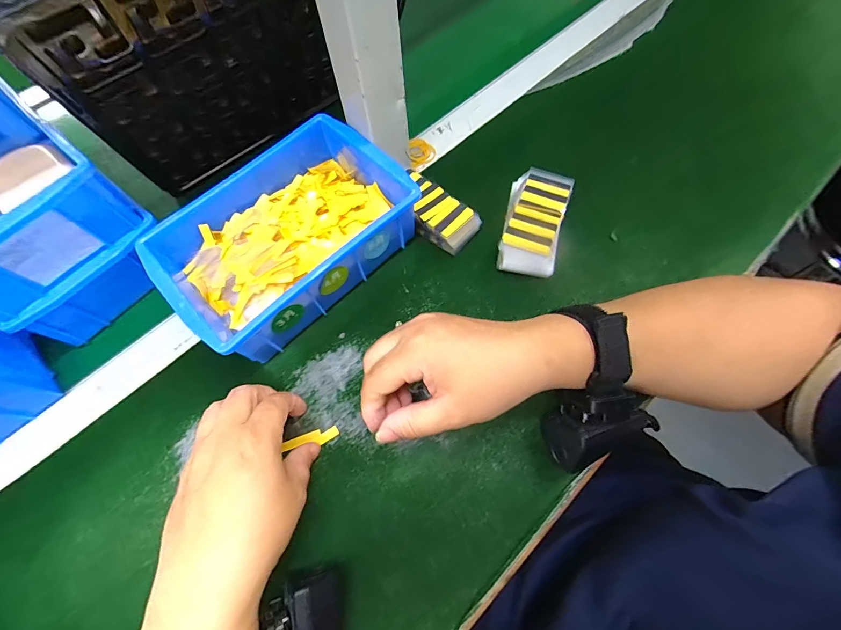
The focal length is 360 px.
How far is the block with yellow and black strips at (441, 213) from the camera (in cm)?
34.4
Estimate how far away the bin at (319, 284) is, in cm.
31.7
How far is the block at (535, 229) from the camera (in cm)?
33.3
